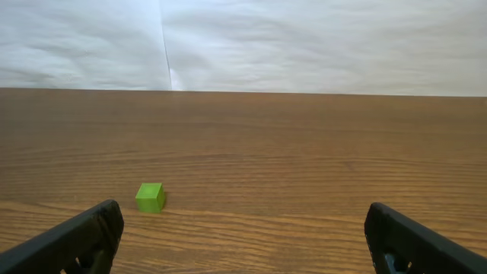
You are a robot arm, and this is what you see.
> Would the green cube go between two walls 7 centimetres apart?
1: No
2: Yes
2
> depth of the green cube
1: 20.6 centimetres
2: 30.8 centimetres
2
